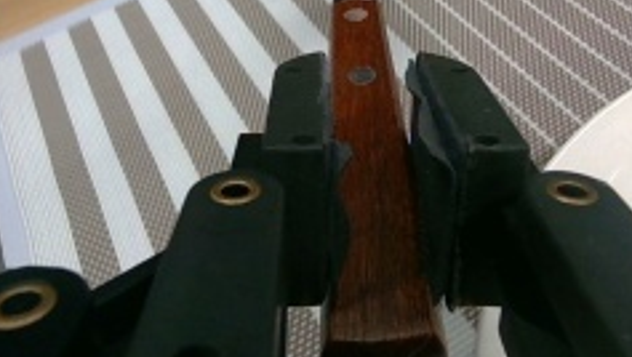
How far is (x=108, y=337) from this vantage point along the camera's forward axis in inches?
2.71

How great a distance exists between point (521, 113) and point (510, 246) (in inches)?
4.73

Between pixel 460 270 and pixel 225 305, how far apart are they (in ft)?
0.126

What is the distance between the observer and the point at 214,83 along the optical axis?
0.218 meters

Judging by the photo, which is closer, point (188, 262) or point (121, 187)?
point (188, 262)

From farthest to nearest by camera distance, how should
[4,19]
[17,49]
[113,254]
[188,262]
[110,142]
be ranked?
[4,19] > [17,49] > [110,142] > [113,254] > [188,262]

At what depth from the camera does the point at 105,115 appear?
0.720 ft

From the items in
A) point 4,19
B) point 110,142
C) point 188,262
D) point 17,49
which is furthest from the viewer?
point 4,19

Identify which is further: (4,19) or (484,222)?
(4,19)

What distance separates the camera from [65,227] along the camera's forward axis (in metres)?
0.194

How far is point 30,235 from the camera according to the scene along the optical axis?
194mm

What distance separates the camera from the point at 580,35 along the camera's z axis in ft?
0.657

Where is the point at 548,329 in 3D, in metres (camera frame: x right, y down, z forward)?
(0.027, 0.017, 0.068)

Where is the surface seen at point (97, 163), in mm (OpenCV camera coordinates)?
(-77, -6, 206)

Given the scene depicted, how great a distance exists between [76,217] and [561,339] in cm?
16.8

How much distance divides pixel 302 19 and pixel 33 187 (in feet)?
0.388

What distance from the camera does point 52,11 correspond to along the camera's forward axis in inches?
11.57

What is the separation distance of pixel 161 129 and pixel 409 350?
150 mm

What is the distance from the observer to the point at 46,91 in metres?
0.233

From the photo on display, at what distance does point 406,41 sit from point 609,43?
0.071m

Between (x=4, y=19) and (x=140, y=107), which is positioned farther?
(x=4, y=19)

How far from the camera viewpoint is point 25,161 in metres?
0.213

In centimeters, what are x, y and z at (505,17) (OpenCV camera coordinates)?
(7.2, -6.1, 21.2)
